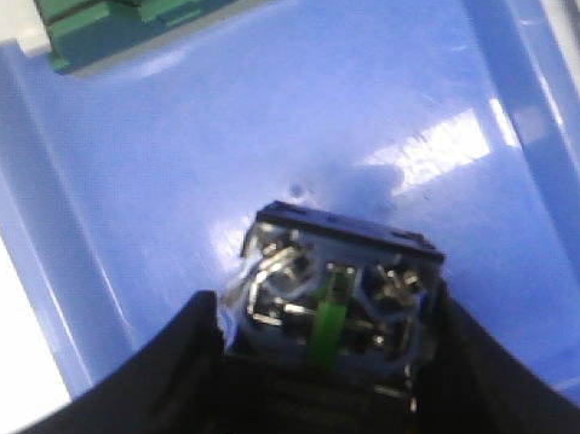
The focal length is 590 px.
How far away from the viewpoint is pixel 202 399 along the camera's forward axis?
100 mm

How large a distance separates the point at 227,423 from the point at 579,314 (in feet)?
0.734

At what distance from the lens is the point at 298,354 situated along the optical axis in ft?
0.347

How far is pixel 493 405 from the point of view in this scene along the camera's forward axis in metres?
0.081

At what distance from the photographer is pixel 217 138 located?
294 mm

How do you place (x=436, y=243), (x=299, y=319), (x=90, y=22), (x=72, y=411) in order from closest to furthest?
1. (x=72, y=411)
2. (x=299, y=319)
3. (x=90, y=22)
4. (x=436, y=243)

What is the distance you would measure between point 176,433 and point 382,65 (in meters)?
0.228

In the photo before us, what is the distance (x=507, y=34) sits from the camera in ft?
0.828

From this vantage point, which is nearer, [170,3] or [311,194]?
[170,3]

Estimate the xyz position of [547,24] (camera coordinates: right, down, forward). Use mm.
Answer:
(108, -81, 243)

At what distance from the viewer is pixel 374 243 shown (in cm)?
10.6

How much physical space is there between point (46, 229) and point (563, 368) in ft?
0.837

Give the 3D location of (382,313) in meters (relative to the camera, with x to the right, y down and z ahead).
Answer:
(0.016, 0.017, 0.105)

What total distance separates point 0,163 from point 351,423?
0.781ft

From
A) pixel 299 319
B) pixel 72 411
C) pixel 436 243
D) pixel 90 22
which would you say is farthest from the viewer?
pixel 436 243

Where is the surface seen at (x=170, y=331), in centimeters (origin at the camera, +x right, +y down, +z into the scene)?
(-2.1, 2.0, 10.5)

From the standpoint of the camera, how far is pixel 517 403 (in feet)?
0.262

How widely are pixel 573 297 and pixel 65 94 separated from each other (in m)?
0.265

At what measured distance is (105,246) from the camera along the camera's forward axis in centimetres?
30.5

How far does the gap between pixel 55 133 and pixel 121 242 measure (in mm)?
63

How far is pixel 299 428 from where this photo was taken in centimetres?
10.7

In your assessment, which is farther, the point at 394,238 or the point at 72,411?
the point at 394,238
